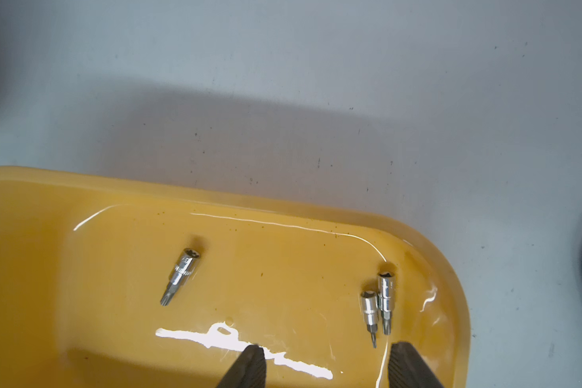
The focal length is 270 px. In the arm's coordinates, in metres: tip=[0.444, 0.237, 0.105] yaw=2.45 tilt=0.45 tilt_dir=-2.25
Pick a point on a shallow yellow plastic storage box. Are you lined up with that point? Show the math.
Shallow yellow plastic storage box: pixel (48, 339)
Spot straight below the gripper: (310, 277)
Error right in the image ≈ -0.173 m
Error up in the image ≈ -0.038 m
Image right, in the arm's axes = (cos(yaw), sin(yaw)) = (cos(2.45), sin(2.45)) = (-0.770, 0.638)
Image up, in the arm's axes = (-sin(yaw), cos(yaw)) = (-0.638, -0.770)
Move = error right × image right + error up × image up = -0.173 × (-0.770, 0.638) + (-0.038) × (-0.638, -0.770) = (0.157, -0.081) m
Goal = tip + move = (0.444, 0.237) + (0.157, -0.081) = (0.601, 0.156) m
Length of the move = √(0.157² + (-0.081)²) = 0.177 m
Lined up (within 0.02 m)? 0.177 ≥ 0.02, so no
